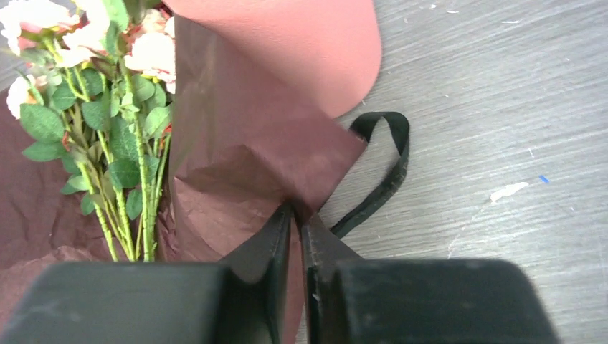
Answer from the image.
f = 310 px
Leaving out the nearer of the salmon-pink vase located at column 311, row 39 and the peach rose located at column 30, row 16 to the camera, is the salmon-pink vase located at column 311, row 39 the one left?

no

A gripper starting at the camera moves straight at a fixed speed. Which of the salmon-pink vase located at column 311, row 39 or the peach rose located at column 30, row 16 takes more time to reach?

the peach rose

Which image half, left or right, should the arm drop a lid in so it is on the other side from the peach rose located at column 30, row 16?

right

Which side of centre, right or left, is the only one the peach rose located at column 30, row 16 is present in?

left

